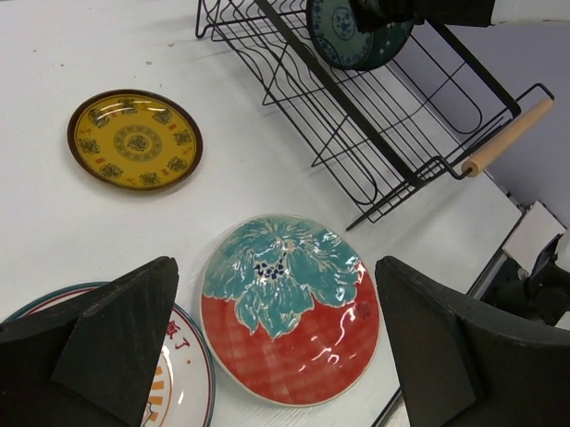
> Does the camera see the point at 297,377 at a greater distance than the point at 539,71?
No
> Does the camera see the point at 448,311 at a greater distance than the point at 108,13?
No
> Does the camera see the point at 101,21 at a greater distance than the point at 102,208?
Yes
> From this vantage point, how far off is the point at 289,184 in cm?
50.5
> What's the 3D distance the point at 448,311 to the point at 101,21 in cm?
60.5
